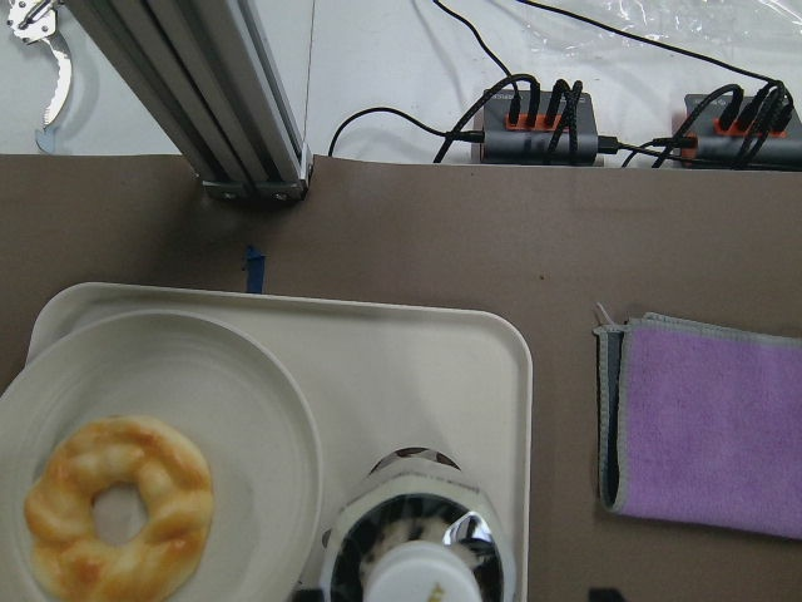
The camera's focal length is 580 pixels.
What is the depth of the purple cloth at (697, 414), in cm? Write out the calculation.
True size ~ 11.7 cm
Endpoints: (697, 322), (697, 523)
Apparent size = 523 - 322 = 201 px
Depth = focal length * true size / apparent size = 580 * 11.7 / 201 = 33.8 cm
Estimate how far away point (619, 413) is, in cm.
34.8
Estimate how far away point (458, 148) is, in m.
0.497
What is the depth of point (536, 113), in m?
0.477
